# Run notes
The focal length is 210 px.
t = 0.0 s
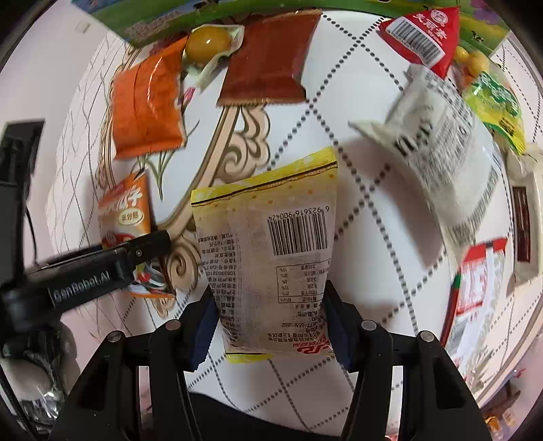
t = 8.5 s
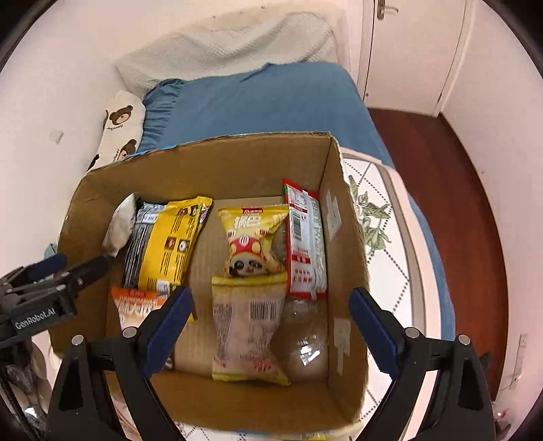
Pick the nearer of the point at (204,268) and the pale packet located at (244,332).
the pale packet located at (244,332)
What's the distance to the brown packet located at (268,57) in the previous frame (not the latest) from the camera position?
10.9 centimetres
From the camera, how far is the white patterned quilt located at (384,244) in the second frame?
23.7 centimetres
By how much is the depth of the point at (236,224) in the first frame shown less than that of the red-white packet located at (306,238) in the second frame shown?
13.3 centimetres
